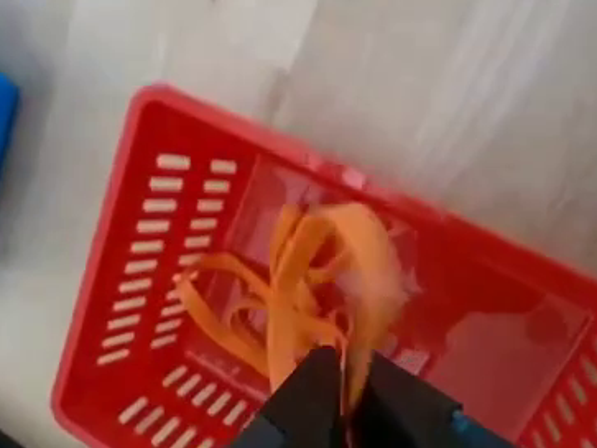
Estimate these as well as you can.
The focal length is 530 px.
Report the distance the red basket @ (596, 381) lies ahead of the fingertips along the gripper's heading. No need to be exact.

Still 3 cm.

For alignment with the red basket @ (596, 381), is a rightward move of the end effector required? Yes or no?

yes

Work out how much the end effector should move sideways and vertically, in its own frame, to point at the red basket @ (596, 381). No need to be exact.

It's 8 cm to the right and 2 cm down in the gripper's frame.

